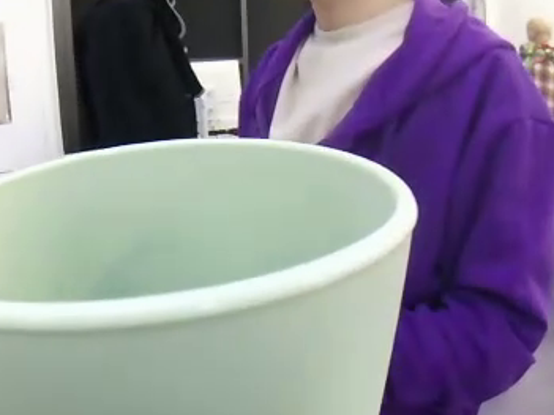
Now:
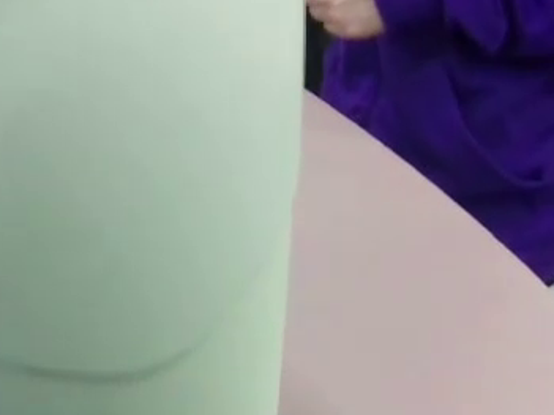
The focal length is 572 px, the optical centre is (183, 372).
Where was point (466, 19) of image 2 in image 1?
hidden
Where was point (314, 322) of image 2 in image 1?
out of view
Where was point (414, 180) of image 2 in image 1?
out of view
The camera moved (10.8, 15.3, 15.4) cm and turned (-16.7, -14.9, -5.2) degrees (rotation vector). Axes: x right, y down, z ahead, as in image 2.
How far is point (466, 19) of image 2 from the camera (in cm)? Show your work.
Match in image 1: hidden, so can't triangulate
Depth ~ 32.2 cm
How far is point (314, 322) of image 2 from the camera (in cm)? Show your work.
Match in image 1: out of view, so can't triangulate
Depth ~ 23.5 cm
